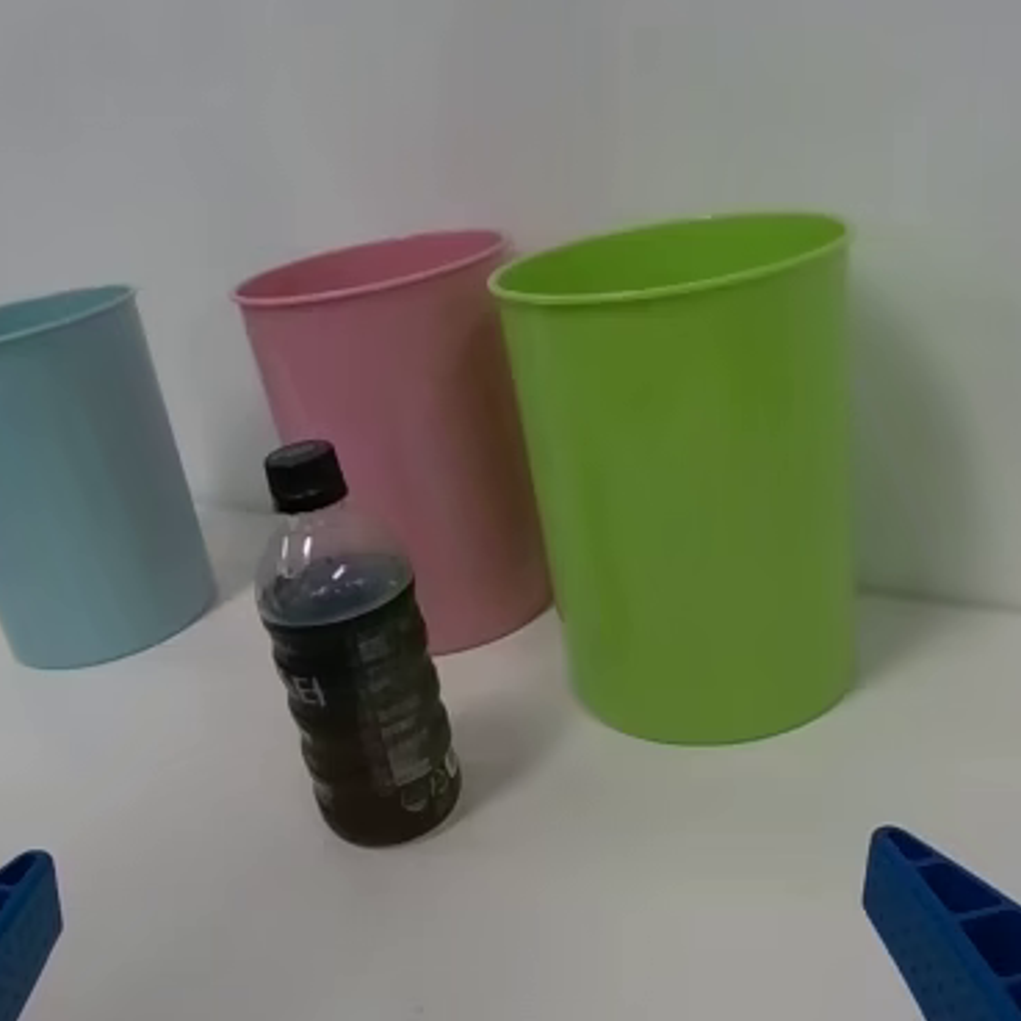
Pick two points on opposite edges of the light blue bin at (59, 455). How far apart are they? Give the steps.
Physical size ≈ 26.5 cm
Edge pixels: (4, 304), (104, 659)
Apparent size = √((104 − 4)² + (659 − 304)²) = 369 px
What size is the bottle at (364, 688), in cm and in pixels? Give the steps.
Physical size ≈ 18.3 cm
Edge pixels: (292, 447), (409, 837)
Apparent size = √((409 − 292)² + (837 − 447)²) = 407 px
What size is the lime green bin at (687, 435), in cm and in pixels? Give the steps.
Physical size ≈ 26.6 cm
Edge pixels: (661, 226), (767, 735)
Apparent size = √((767 − 661)² + (735 − 226)²) = 520 px
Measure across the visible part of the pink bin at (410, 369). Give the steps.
Physical size ≈ 26.6 cm
Edge pixels: (364, 244), (451, 650)
Apparent size = √((451 − 364)² + (650 − 244)²) = 415 px
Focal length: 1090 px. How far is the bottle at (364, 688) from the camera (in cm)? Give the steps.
Distance = focal length × physical size ÷ apparent size = 1090 × 18.3 ÷ 407 = 49.0 cm
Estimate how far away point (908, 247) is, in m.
0.532
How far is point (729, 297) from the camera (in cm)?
42.6
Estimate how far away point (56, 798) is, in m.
0.584
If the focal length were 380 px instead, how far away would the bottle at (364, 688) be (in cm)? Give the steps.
Distance = focal length × physical size ÷ apparent size = 380 × 18.3 ÷ 407 = 17.1 cm
